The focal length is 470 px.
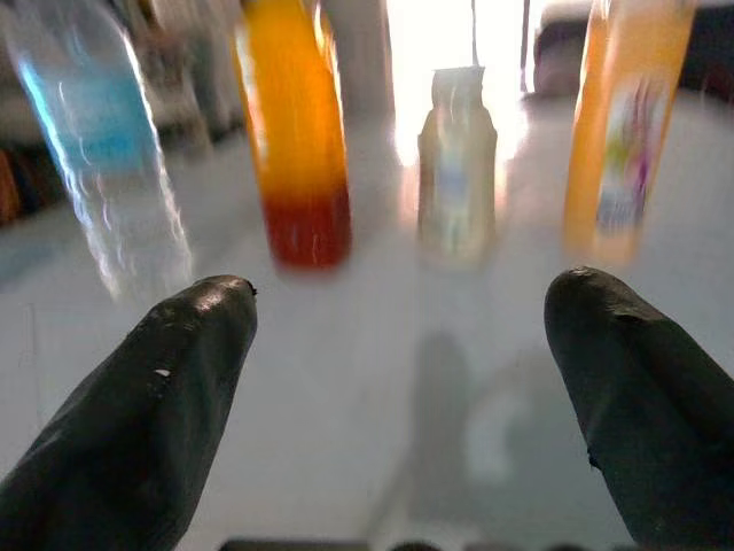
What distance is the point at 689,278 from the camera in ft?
1.01

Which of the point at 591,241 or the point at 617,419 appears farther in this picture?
the point at 591,241

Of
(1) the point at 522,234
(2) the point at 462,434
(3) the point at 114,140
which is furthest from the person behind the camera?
(1) the point at 522,234

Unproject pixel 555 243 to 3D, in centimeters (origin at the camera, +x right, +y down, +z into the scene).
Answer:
(14.2, -2.2, 35.8)

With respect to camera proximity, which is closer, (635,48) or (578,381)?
(578,381)

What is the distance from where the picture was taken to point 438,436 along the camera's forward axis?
0.684 feet

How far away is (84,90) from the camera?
26.3 centimetres

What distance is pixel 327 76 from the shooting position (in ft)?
0.92

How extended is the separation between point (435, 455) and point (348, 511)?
0.142ft

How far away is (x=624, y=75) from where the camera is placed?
0.27 meters

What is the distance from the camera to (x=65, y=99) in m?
0.26

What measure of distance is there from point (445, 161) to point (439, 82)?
48mm

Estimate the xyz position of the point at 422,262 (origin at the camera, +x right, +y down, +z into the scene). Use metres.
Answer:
(0.039, -0.007, 0.348)

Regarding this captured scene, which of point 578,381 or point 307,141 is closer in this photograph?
point 578,381

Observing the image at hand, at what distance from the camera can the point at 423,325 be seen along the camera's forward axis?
281 millimetres

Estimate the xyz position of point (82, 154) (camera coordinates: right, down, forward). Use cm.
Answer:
(-17.0, -6.9, 27.5)

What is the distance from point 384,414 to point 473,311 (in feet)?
0.33

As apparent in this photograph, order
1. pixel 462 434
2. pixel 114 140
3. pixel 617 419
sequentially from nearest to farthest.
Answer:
pixel 617 419
pixel 462 434
pixel 114 140

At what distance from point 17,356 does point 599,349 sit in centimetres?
33.6

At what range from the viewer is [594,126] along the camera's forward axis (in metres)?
0.29

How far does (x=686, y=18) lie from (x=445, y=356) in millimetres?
223

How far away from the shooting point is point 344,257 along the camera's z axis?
355 millimetres

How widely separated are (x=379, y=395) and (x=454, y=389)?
0.04 meters
